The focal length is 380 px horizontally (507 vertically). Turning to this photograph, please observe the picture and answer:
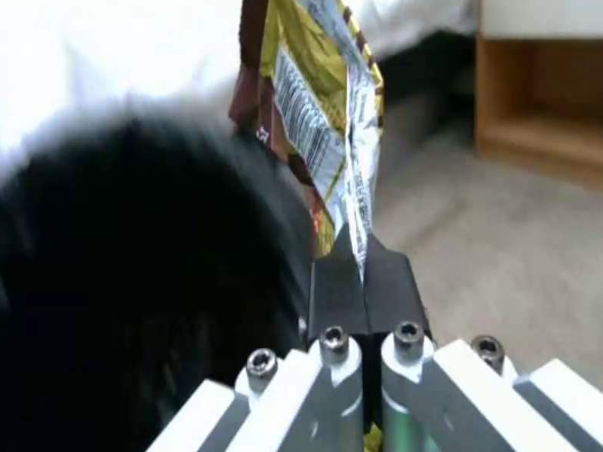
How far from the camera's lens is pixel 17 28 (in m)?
0.48

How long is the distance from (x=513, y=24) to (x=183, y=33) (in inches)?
30.82

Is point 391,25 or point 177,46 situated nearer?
point 177,46

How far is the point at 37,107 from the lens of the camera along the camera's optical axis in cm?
50.4

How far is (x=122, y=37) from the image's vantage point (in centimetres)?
54.8

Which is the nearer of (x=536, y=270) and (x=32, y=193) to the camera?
(x=32, y=193)

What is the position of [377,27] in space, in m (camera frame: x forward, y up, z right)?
(0.799, 0.324, 0.165)

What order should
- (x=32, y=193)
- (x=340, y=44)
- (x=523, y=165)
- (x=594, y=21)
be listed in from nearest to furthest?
(x=340, y=44)
(x=32, y=193)
(x=594, y=21)
(x=523, y=165)

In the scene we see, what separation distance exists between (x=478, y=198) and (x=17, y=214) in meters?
0.92

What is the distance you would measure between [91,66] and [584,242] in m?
0.91

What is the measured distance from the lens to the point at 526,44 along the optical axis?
108.1 cm

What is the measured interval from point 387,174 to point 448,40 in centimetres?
33.4

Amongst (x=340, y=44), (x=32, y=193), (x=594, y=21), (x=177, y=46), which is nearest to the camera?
(x=340, y=44)

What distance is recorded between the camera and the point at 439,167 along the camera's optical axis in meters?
1.10

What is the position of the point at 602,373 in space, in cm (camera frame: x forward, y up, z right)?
(52.4, -16.2, 43.8)

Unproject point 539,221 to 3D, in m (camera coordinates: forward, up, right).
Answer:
(0.812, 0.008, 0.536)

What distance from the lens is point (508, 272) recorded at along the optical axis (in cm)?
71.7

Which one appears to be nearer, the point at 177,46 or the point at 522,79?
the point at 177,46

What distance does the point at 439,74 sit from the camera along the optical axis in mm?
1071

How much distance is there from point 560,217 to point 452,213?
0.23 metres

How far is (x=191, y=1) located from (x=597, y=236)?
0.85 meters

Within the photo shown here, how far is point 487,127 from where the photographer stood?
1.06 m

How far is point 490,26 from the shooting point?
3.074 feet
